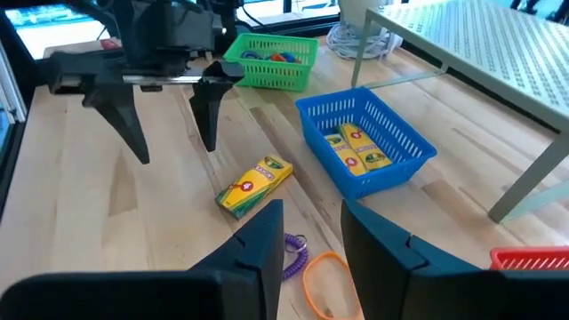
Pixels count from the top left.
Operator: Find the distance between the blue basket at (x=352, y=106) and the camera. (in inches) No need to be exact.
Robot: 17 in.
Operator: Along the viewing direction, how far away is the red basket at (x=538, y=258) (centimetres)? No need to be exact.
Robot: 24 cm.
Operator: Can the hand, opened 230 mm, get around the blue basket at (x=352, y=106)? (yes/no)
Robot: Yes.
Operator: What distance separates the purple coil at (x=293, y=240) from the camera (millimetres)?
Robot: 290 mm.
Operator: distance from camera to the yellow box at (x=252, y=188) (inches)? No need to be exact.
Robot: 13 in.
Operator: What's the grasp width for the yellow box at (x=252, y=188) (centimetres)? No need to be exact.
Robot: 4 cm.
